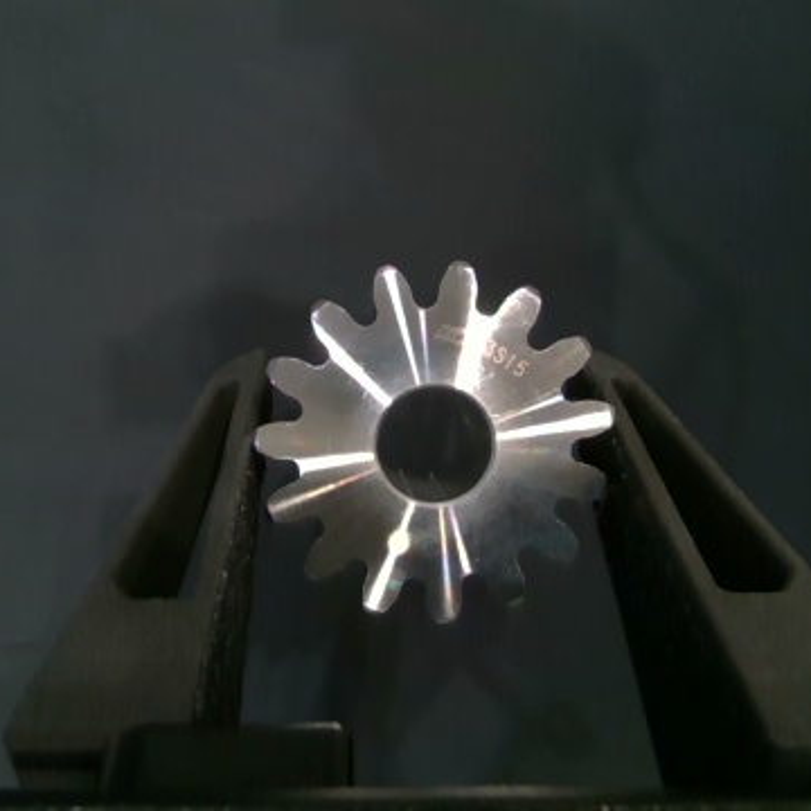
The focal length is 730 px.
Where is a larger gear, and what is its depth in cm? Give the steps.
Location: (408, 514)
Opposite edges: (413, 578), (458, 263)
Span in the image = √((458 - 413)² + (578 - 263)²) = 318 px
True span ≈ 4.4 cm
Distance from the camera = focal length · true span / span in the image = 730 · 4.4 / 318 = 10.1 cm
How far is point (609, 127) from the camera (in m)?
0.203
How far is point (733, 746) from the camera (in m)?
0.069
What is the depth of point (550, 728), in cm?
22.0
